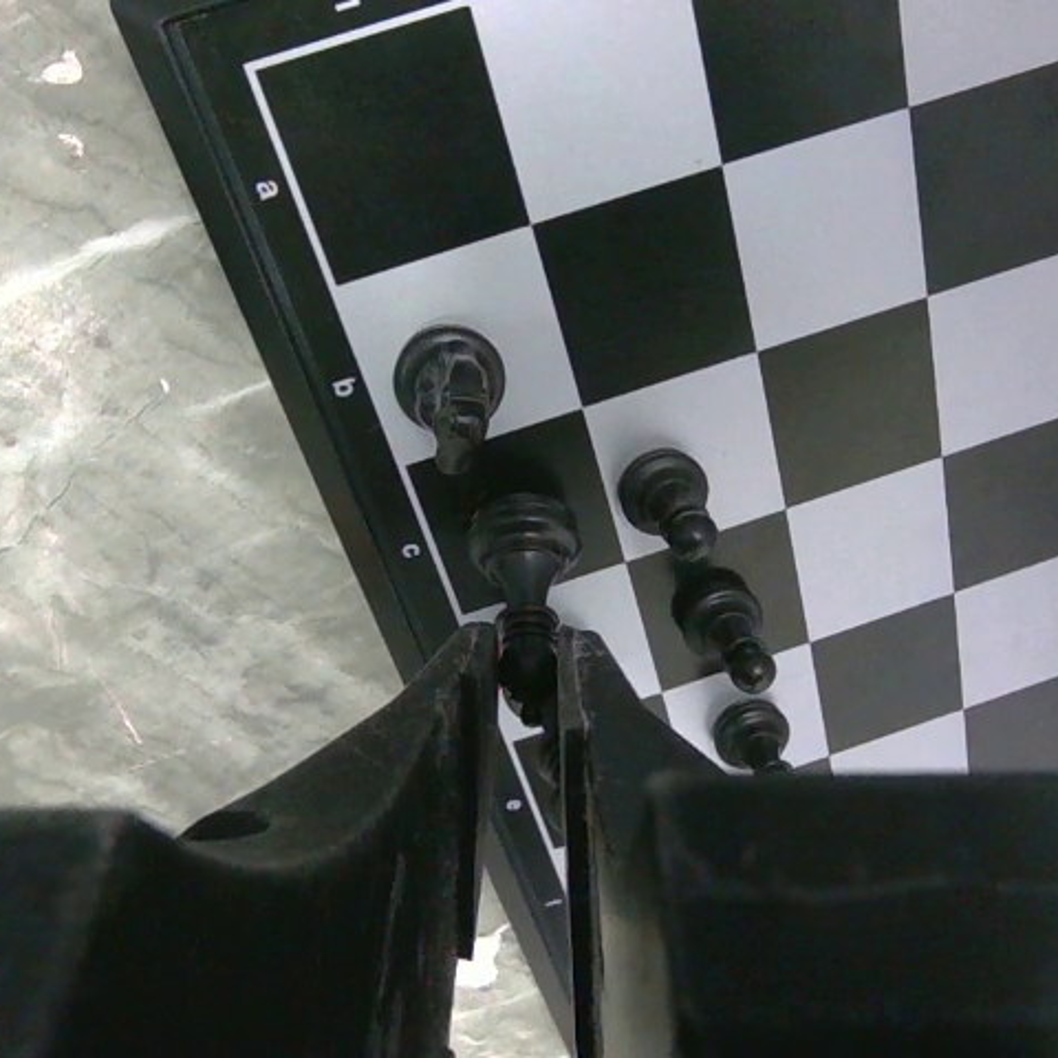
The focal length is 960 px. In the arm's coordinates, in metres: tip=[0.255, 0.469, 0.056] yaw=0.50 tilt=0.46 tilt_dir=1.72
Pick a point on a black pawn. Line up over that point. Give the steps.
Black pawn: at (662, 486)
Going straight down, the gripper lands at: (523, 621)
Offset right in the image: about 0.026 m
Offset up in the image: about 0.016 m
Image right, in the arm's axes = (cos(yaw), sin(yaw)) = (cos(0.50), sin(0.50)) = (0.878, 0.479)
Image up, in the arm's axes = (-sin(yaw), cos(yaw)) = (-0.479, 0.878)
Move = offset right * image right + offset up * image up = 0.026 * (0.878, 0.479) + 0.016 * (-0.479, 0.878) = (0.015, 0.027) m
Target = tip + move = (0.255, 0.469) + (0.015, 0.027) = (0.270, 0.496) m
Distance to move = sqrt(0.015^2 + 0.027^2) = 0.031 m
Lined up before moving (within 0.02 m)? 0.031 >= 0.02, so no
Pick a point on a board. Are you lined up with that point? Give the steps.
Board: at (1006, 265)
Going straight down, the gripper lands at: (523, 621)
Offset right in the image: about 0.089 m
Offset up in the image: about 0.050 m
Image right, in the arm's axes = (cos(yaw), sin(yaw)) = (cos(0.50), sin(0.50)) = (0.878, 0.479)
Image up, in the arm's axes = (-sin(yaw), cos(yaw)) = (-0.479, 0.878)
Move = offset right * image right + offset up * image up = 0.089 * (0.878, 0.479) + 0.050 * (-0.479, 0.878) = (0.054, 0.087) m
Target = tip + move = (0.255, 0.469) + (0.054, 0.087) = (0.309, 0.556) m
Distance to move = sqrt(0.054^2 + 0.087^2) = 0.102 m
Lined up (within 0.02 m)? 0.102 >= 0.02, so no
